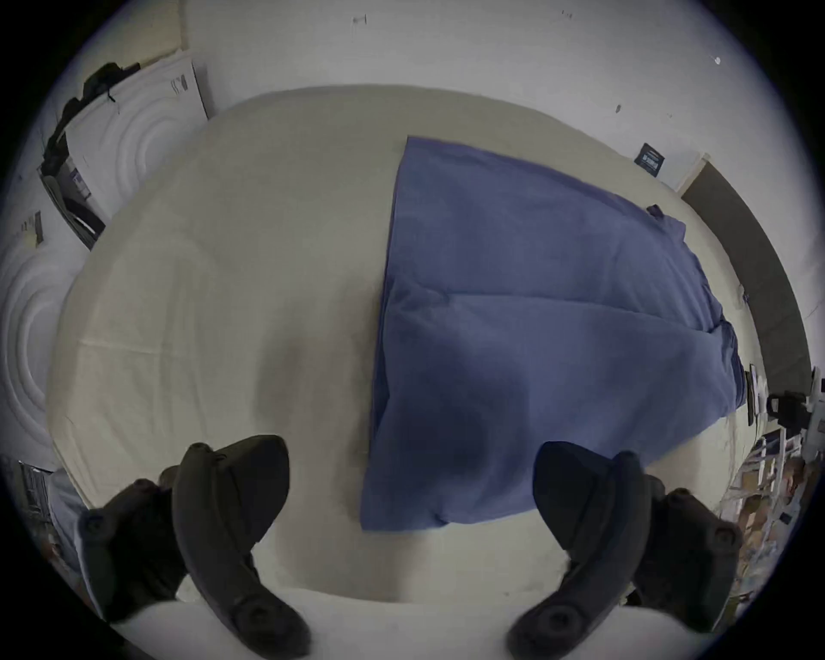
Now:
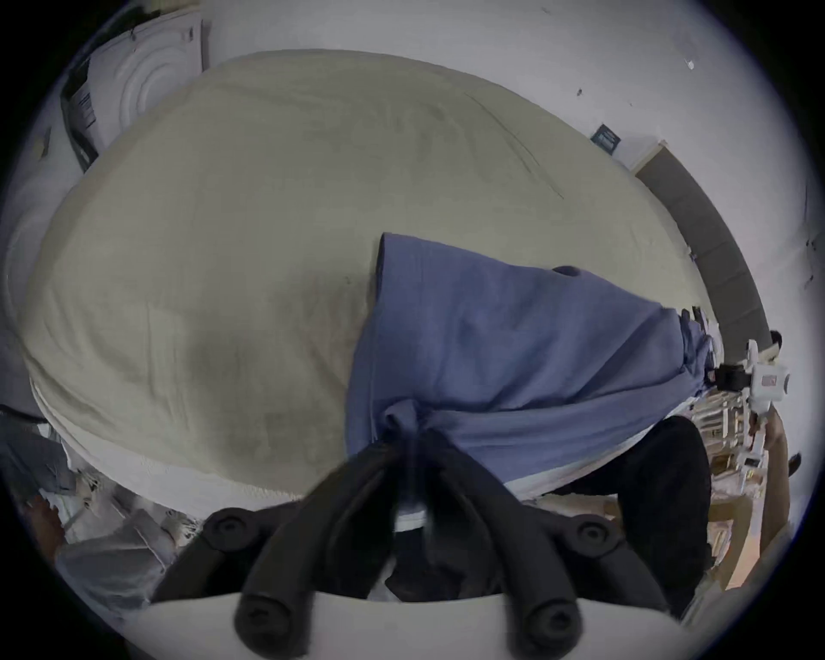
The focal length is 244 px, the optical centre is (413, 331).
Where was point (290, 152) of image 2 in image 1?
[251, 353]
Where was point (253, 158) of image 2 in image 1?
[211, 358]
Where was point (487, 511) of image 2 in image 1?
on the gripper
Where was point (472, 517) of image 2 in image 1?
on the gripper
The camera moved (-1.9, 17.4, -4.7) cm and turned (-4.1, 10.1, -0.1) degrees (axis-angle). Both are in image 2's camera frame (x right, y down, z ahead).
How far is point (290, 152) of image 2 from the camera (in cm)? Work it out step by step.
Match in image 1: (251, 353)
Lens distortion: too large to triangulate
Depth by eye ≈ 17.0 cm
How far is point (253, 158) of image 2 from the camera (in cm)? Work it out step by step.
Match in image 1: (211, 358)
Lens distortion: too large to triangulate
Depth by eye ≈ 15.9 cm
